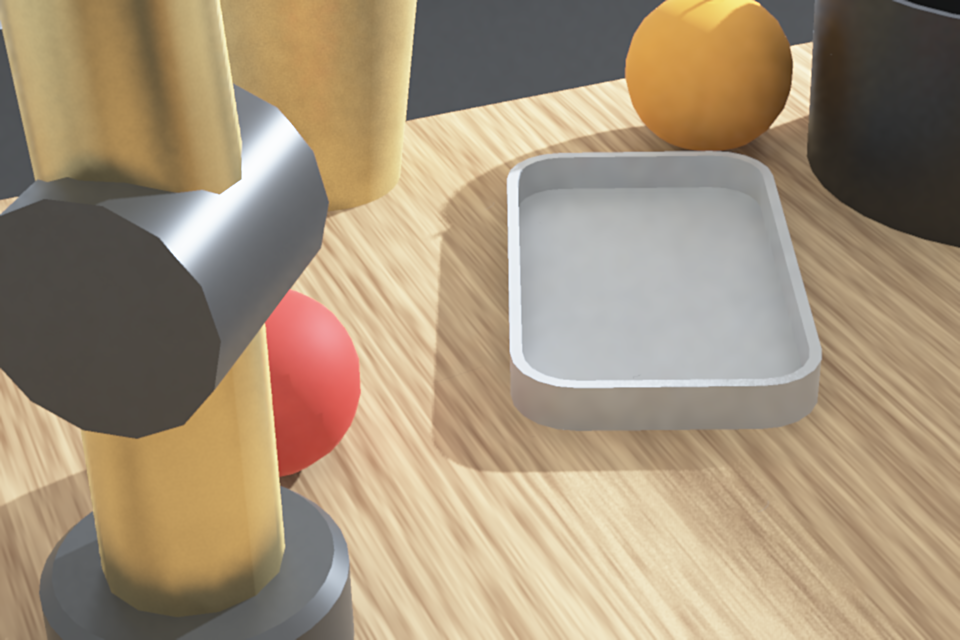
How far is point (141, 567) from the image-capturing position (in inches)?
19.41

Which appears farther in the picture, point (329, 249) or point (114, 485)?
point (329, 249)

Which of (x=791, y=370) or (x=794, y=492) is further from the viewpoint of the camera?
(x=791, y=370)

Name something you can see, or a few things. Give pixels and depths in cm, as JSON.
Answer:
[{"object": "tray", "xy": [655, 294], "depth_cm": 70.0}]

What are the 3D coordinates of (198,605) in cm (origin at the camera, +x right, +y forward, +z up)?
(-7.5, 49.8, -7.6)

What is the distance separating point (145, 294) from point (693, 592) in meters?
0.209

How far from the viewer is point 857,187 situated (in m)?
0.753

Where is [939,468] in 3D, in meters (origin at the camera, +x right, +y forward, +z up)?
(0.150, 0.609, -0.048)

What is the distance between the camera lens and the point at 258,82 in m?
0.735

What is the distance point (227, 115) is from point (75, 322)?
6.1 cm

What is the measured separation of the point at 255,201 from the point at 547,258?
0.924ft

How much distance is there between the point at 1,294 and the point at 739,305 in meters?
0.325

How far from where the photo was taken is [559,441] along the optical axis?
2.052 feet

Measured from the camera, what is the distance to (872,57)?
0.720 metres

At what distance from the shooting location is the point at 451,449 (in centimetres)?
62.2

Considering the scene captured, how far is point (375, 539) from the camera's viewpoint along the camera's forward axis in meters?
0.582

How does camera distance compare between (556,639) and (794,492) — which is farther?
(794,492)

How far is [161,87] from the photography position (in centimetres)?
42.3
